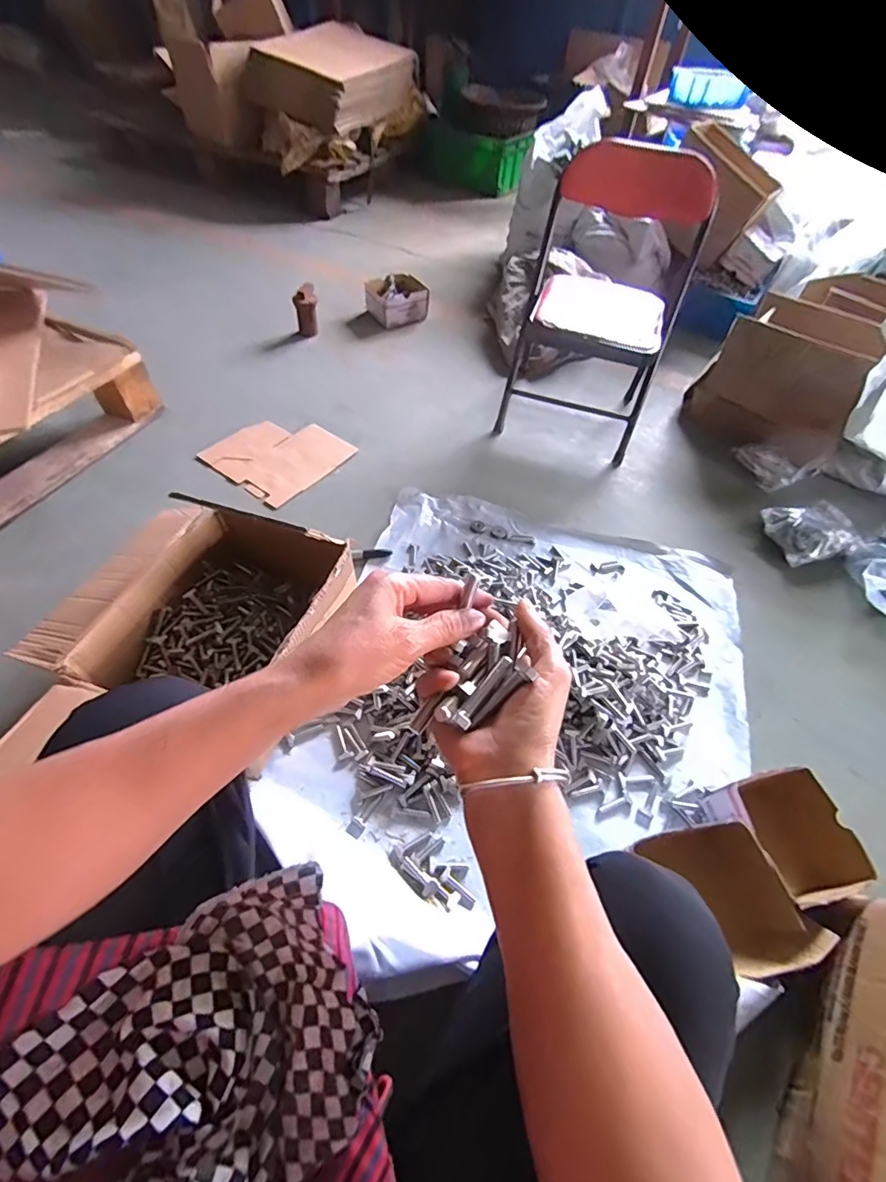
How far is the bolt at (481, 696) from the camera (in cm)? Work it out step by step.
Opposite edges: (501, 659), (472, 728)
Real size ≈ 4.5 cm
Size in the image = √((501 - 472)² + (728 - 659)²) = 75 px
Focal length ≈ 500 px
Distance = focal length · real size / size in the image = 500 · 4.5 / 75 = 30.0 cm
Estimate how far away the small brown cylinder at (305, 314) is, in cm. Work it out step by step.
Opposite edges: (302, 284), (312, 338)
Real size ≈ 15.8 cm
Size in the image = √((312 - 302)² + (338 - 284)²) = 55 px
Distance = focal length · real size / size in the image = 500 · 15.8 / 55 = 143.6 cm
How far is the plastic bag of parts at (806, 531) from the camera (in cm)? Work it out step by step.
Opposite edges: (764, 536), (861, 536)
Real size ≈ 20.4 cm
Size in the image = 861 - 764 = 97 px
Distance = focal length · real size / size in the image = 500 · 20.4 / 97 = 105.2 cm
